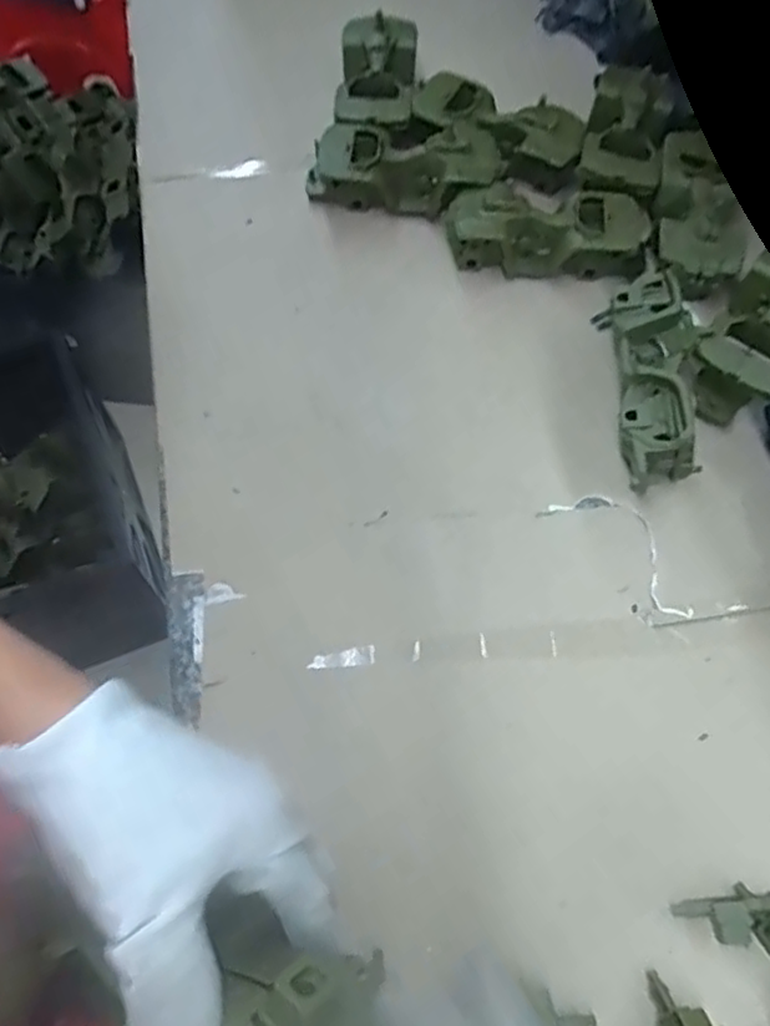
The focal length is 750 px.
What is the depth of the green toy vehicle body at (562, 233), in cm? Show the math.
Edges: (443, 224), (647, 243)
True size ≈ 19.4 cm
Size in pixels = √((647 − 443)² + (243 − 224)²) = 205 px
Distance from the camera = focal length × true size / size in pixels = 750 × 19.4 / 205 = 71.0 cm
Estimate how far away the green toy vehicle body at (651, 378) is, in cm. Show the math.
Edges: (636, 278), (680, 480)
True size ≈ 17.4 cm
Size in pixels = √((680 − 636)² + (480 − 278)²) = 207 px
Distance from the camera = focal length × true size / size in pixels = 750 × 17.4 / 207 = 63.0 cm
